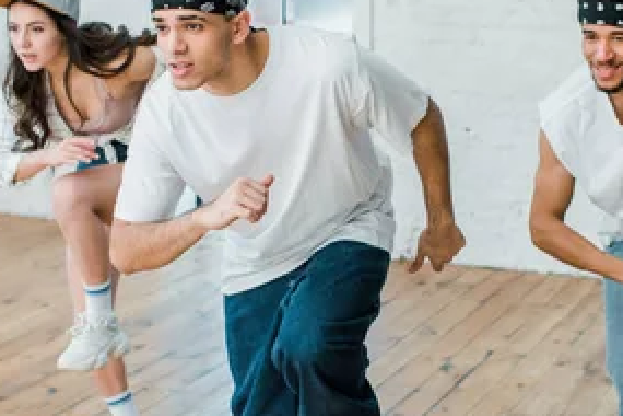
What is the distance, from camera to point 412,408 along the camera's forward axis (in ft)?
14.7

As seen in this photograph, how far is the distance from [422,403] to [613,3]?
176 centimetres

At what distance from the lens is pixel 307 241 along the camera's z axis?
302cm

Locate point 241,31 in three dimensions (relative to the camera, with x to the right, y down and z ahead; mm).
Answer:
(-138, -349, 2937)

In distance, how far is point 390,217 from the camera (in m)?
3.12

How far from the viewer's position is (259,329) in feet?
9.89

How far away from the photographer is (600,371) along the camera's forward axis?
4831 millimetres

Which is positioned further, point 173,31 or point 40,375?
point 40,375

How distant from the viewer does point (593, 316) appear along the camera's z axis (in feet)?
18.1

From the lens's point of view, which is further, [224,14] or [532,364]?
[532,364]

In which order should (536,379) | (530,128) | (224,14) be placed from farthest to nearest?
1. (530,128)
2. (536,379)
3. (224,14)

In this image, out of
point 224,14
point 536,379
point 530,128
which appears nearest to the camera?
point 224,14

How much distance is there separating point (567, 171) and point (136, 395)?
6.18 feet

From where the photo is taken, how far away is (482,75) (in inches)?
240

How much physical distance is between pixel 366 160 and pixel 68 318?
2.65m

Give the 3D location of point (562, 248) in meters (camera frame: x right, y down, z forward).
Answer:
(0.56, 0.09, 3.23)

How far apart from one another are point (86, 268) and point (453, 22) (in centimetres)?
267

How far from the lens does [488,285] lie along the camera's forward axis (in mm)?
5958

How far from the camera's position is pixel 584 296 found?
580 cm

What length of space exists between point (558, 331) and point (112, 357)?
1.97 metres

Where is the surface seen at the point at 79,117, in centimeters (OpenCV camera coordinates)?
(-63, -24, 403)

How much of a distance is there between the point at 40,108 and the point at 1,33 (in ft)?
10.5

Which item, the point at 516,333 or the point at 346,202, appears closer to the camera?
the point at 346,202
